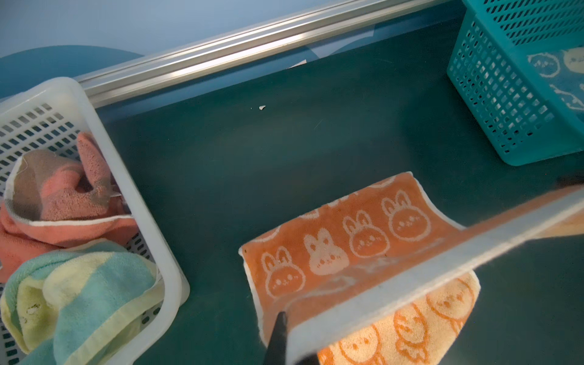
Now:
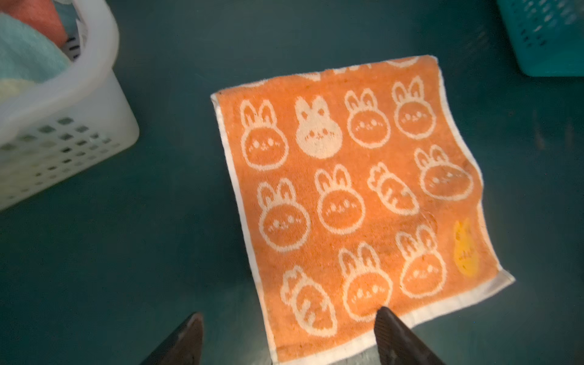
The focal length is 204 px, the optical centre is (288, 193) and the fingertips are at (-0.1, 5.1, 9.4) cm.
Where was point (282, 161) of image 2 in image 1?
[301, 288]
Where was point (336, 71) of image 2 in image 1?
[330, 204]
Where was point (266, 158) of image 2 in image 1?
[288, 290]
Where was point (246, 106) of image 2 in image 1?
[265, 256]
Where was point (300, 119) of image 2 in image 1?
[310, 251]
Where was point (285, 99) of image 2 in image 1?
[295, 239]
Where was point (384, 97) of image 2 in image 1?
[376, 213]
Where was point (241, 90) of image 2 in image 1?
[260, 245]
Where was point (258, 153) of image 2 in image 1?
[281, 288]
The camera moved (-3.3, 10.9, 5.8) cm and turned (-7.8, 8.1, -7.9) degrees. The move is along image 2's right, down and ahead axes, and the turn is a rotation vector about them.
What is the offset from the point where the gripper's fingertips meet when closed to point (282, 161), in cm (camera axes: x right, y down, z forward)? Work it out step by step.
Match in image 1: (301, 288)
Lens distortion: small, but non-square pixels can throw off triangulation
Estimated depth ≈ 20.2 cm
Right of the camera ≈ -0.6 cm
Down from the camera ≈ -2.9 cm
From the fingertips = (right, down, depth) - fingertips = (-0.6, -2.9, 20.2) - (-0.1, 5.1, 9.4) = (-0.5, -8.0, 10.8) cm
Would closing now pinch that exact spot? no
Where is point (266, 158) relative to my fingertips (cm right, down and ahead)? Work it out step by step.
Match in image 1: (288, 290)
Lens distortion: small, but non-square pixels can throw off triangulation
Estimated depth ≈ 20.1 cm
Right of the camera ≈ -2.2 cm
Down from the camera ≈ -3.2 cm
From the fingertips = (right, down, depth) - fingertips = (-2.2, -3.2, 20.1) - (-0.1, 5.1, 9.4) = (-2.1, -8.3, 10.7) cm
Would closing now pinch that exact spot? no
